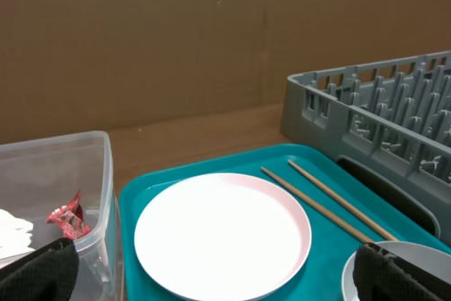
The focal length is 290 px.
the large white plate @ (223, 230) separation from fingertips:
235 millimeters
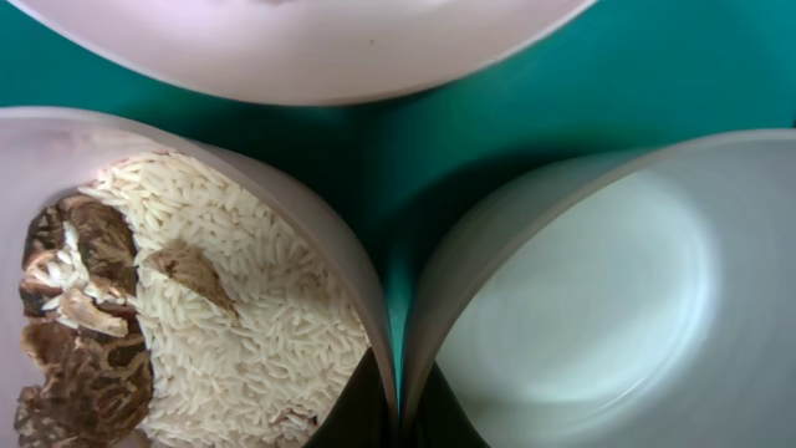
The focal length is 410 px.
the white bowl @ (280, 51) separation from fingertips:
83 millimeters
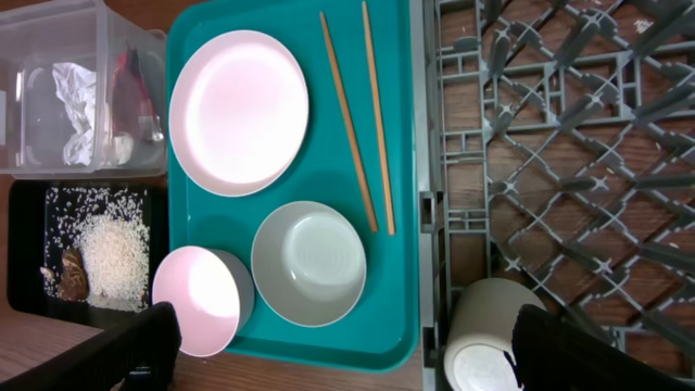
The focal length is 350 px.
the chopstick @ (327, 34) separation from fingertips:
344 millimeters
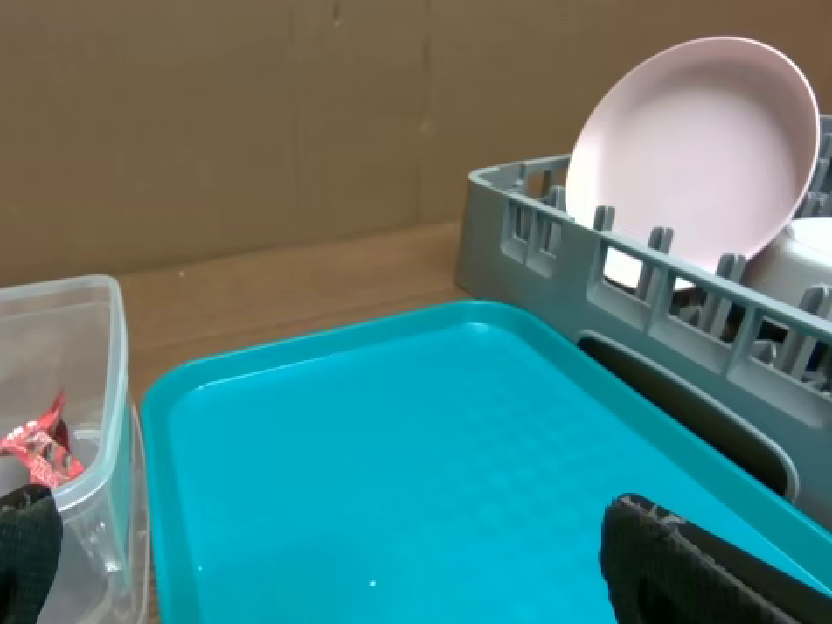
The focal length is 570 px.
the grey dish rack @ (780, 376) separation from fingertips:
298 millimeters
